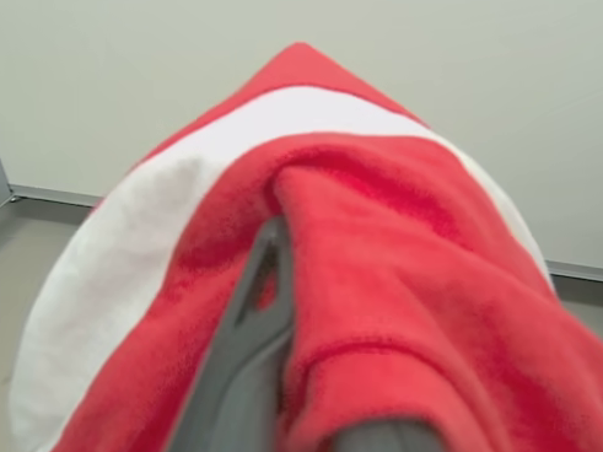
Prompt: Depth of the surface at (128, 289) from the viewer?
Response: I'd say 114 mm.

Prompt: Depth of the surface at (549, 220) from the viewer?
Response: I'd say 714 mm.

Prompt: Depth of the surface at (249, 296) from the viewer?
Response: I'd say 82 mm.

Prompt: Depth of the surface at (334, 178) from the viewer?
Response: I'd say 91 mm.

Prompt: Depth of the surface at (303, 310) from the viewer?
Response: I'd say 74 mm.

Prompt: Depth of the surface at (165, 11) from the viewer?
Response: I'd say 693 mm.

